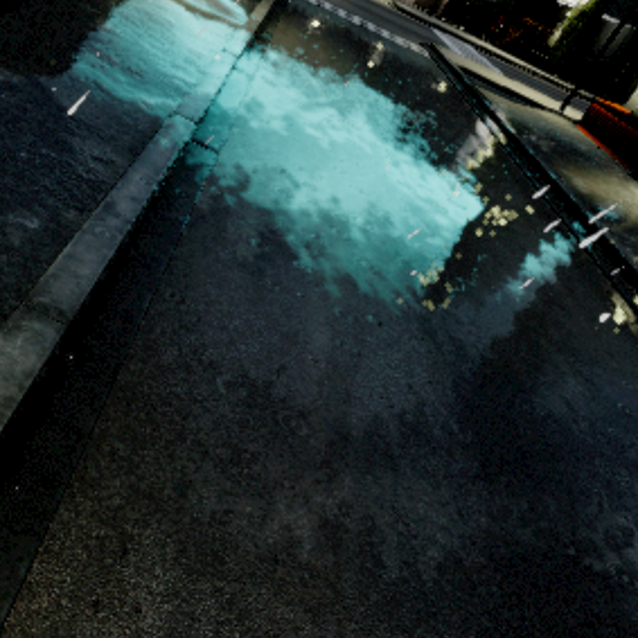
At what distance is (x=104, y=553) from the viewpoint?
3446mm

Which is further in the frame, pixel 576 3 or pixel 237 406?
pixel 576 3

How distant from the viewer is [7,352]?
12.2ft

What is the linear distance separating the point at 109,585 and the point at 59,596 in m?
0.26

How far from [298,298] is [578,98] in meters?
49.6

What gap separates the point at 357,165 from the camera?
38.0 feet

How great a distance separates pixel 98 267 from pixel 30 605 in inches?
97.5

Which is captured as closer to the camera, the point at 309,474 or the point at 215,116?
the point at 309,474

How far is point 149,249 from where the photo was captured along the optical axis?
594 centimetres

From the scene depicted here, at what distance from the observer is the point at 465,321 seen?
829cm

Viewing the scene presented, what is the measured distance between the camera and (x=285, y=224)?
809cm

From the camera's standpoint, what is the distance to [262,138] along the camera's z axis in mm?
10404

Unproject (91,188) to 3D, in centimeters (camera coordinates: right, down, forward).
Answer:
(-229, -132, 689)

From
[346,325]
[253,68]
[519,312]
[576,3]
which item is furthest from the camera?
[576,3]

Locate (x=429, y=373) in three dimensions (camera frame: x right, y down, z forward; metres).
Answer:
(0.92, 0.46, 6.83)

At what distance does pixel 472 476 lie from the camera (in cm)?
577

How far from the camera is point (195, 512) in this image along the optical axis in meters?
3.98

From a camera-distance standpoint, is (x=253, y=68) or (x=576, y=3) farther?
(x=576, y=3)

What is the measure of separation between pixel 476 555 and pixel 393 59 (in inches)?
899

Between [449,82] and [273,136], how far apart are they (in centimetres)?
1785

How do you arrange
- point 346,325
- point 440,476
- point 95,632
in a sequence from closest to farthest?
point 95,632 → point 440,476 → point 346,325

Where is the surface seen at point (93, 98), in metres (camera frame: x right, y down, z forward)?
(-2.91, -2.87, 8.78)

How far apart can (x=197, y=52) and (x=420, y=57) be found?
18.0m
